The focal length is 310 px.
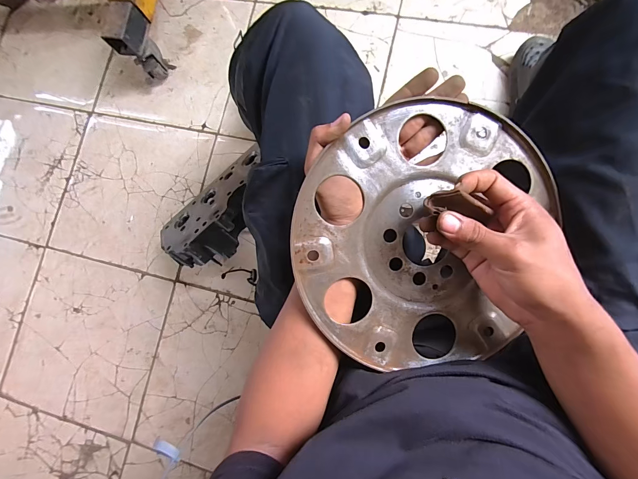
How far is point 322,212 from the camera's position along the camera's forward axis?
12.10 inches

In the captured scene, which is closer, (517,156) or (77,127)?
(517,156)

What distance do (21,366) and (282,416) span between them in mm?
900

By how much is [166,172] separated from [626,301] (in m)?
0.926

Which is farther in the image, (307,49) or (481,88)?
(481,88)

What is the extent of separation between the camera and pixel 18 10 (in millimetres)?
948

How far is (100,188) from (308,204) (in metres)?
0.832

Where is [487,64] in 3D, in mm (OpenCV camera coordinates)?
(419, -434, 773)

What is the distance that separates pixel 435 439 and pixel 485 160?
258mm

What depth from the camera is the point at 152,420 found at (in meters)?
0.758

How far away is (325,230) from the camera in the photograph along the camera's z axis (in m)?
0.299

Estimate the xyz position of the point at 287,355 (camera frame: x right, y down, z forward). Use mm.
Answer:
(-31, 115, 308)

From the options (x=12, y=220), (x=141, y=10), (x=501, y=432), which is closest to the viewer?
(x=501, y=432)

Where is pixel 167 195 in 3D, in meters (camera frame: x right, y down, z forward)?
(-0.407, -0.118, 0.836)

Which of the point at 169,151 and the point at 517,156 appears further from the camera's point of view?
the point at 169,151

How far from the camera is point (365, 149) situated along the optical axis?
11.52 inches

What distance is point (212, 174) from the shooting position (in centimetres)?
83.5

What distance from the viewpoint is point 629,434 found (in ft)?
0.790

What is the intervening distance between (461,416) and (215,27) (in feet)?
3.453

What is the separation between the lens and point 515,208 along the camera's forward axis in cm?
26.2

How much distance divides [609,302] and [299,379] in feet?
1.006

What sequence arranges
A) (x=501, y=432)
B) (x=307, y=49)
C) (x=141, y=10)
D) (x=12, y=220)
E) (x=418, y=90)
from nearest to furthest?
(x=501, y=432) → (x=418, y=90) → (x=307, y=49) → (x=141, y=10) → (x=12, y=220)

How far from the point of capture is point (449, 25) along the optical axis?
0.793 meters
